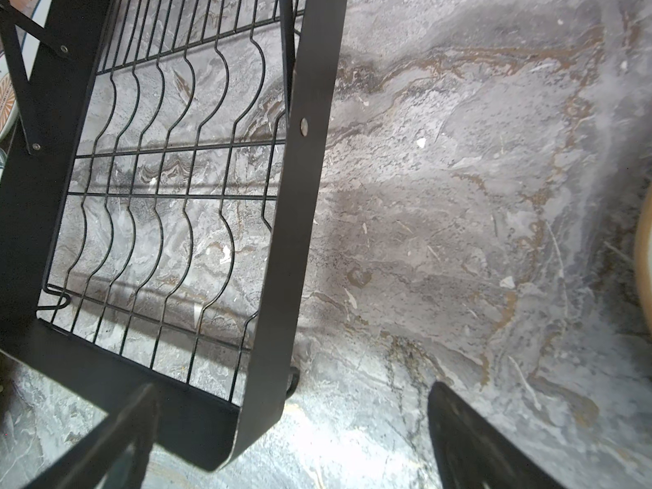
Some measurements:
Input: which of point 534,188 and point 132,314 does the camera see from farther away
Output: Of point 534,188 and point 132,314, the camera is farther from point 132,314.
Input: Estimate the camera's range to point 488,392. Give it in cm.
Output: Point 488,392 appears at a camera distance of 14.9 centimeters.
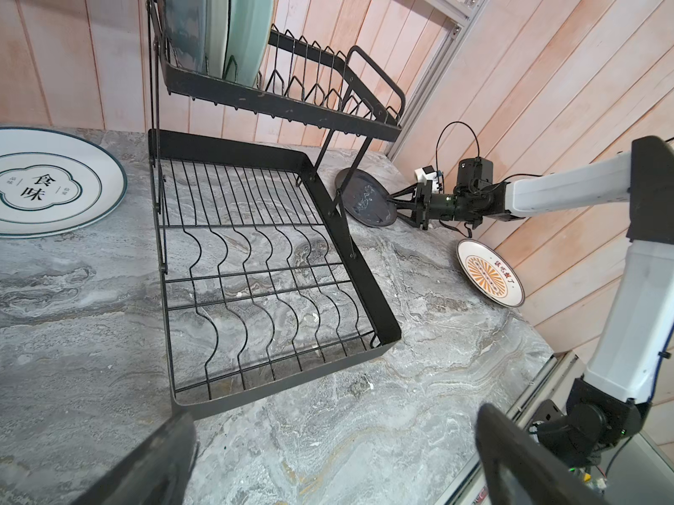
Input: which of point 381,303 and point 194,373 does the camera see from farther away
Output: Of point 381,303 and point 194,373, the camera is farther from point 381,303.
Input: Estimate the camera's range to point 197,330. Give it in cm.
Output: Point 197,330 appears at a camera distance of 35.3 centimeters.
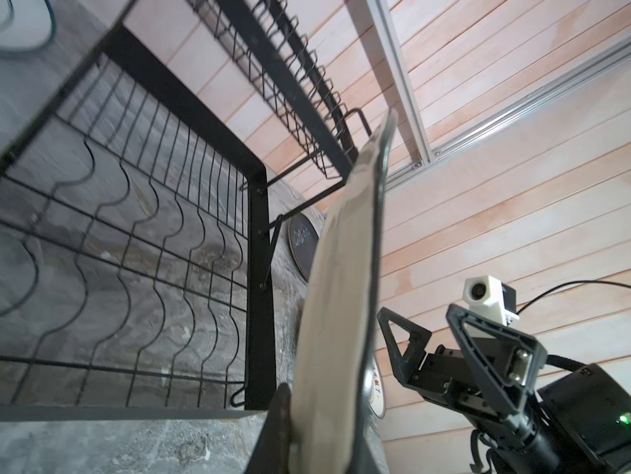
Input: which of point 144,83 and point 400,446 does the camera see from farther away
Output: Of point 144,83 and point 400,446, the camera is farther from point 400,446.
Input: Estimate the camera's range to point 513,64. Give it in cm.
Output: Point 513,64 appears at a camera distance of 67.5 centimeters.
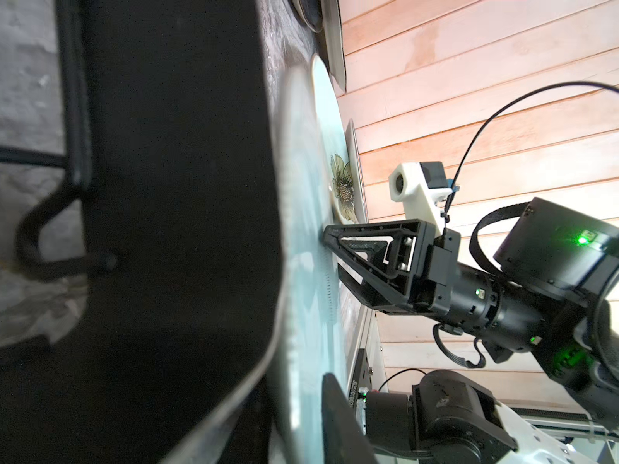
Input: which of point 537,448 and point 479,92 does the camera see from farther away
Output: Of point 537,448 and point 479,92, the camera is farther from point 479,92.
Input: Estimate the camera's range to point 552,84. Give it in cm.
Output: Point 552,84 appears at a camera distance of 46.2 centimeters.
